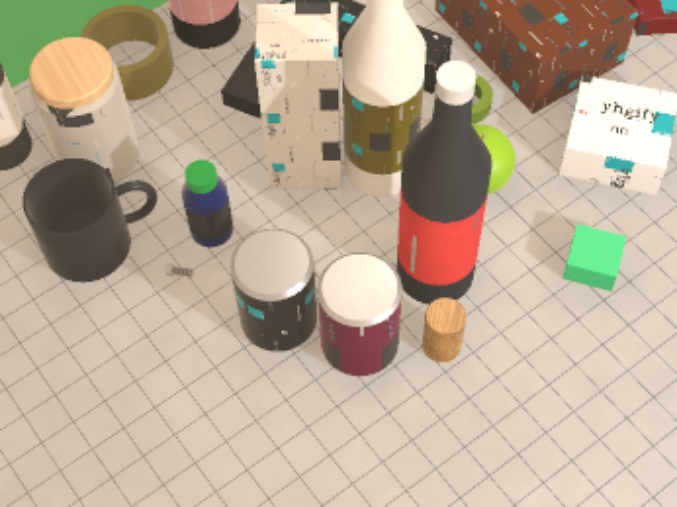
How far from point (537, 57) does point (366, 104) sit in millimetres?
213

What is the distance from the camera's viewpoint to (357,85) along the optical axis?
106.8 centimetres

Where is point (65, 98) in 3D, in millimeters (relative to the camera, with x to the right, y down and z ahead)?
(-254, -144, 1095)

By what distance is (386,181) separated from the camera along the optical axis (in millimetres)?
1185

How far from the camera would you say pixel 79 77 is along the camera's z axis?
110.8cm

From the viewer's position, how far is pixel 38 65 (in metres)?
1.116

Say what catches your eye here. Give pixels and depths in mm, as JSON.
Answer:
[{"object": "box", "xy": [533, 10], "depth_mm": 1222}]

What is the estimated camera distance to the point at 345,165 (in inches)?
47.70

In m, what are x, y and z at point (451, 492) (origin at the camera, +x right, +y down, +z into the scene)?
(0.099, 0.211, 1.050)

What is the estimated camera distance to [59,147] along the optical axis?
3.821ft

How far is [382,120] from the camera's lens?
109.8cm

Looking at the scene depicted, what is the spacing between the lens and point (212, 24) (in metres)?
1.281
